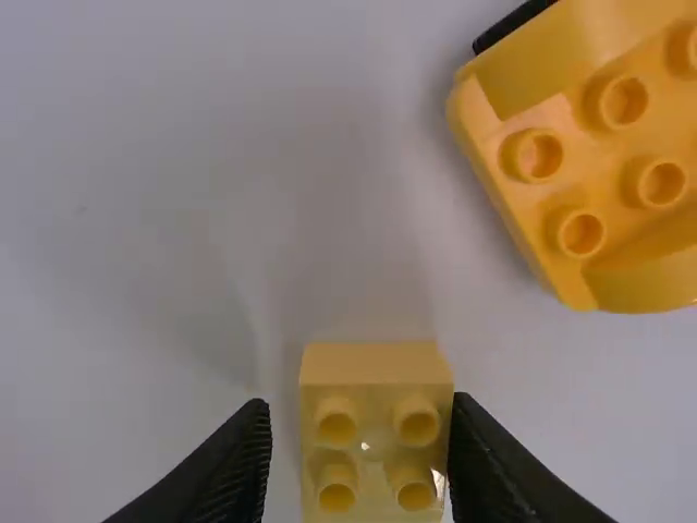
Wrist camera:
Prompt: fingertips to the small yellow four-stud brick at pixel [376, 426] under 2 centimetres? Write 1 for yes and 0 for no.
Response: 1

